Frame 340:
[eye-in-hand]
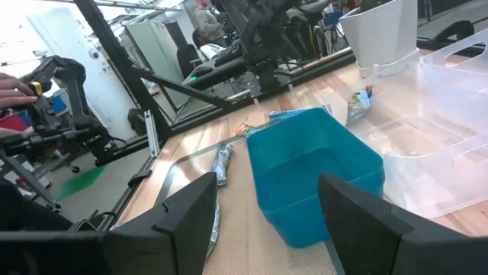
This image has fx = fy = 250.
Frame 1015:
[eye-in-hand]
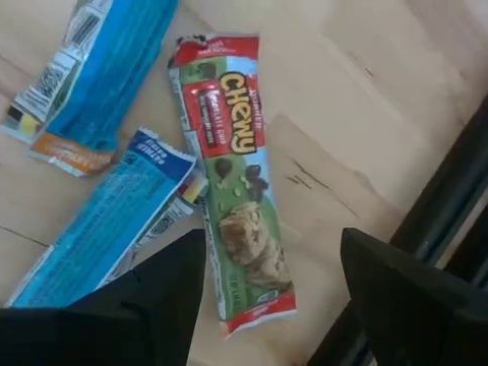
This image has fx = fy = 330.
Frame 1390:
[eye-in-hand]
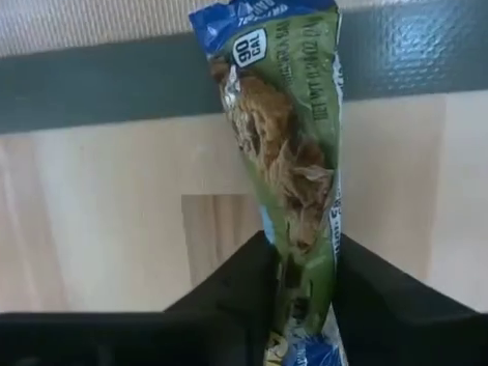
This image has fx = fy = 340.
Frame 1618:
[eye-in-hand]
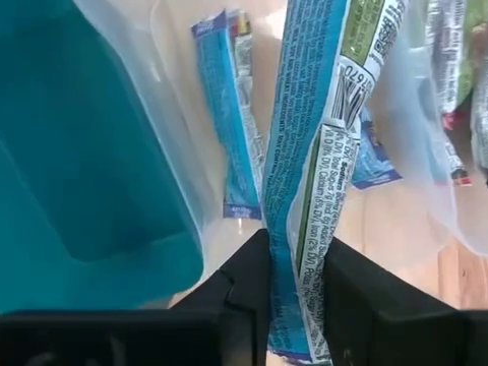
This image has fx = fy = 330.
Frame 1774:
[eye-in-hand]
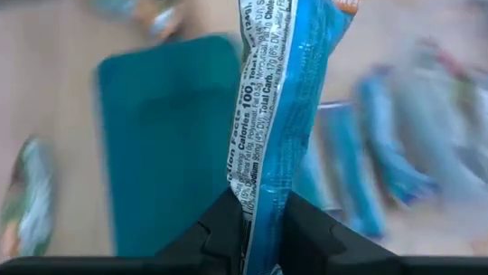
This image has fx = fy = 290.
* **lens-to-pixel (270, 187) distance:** 3.3 inches
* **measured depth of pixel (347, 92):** 12.8 inches
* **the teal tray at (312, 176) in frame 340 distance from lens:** 14.0 inches
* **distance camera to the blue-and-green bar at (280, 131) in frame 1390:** 3.2 inches
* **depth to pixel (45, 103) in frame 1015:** 4.7 inches
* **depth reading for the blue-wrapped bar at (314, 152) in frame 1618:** 3.3 inches
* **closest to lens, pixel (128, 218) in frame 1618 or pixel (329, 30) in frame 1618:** pixel (329, 30) in frame 1618
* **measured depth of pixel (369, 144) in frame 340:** 14.3 inches
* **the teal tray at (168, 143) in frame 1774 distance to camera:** 11.7 inches
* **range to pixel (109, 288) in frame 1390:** 5.6 inches
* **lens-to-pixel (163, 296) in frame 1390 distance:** 5.5 inches
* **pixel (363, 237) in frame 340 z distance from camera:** 2.9 inches
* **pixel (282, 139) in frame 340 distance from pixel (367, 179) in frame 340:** 7.4 inches
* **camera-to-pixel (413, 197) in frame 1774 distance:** 10.4 inches
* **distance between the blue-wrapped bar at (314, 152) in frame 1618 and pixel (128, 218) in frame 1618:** 8.1 inches
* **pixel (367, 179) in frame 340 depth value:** 8.7 inches
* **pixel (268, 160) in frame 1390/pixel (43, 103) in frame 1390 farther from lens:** pixel (43, 103) in frame 1390
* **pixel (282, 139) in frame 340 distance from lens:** 15.8 inches
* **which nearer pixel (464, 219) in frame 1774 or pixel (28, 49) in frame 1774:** pixel (464, 219) in frame 1774
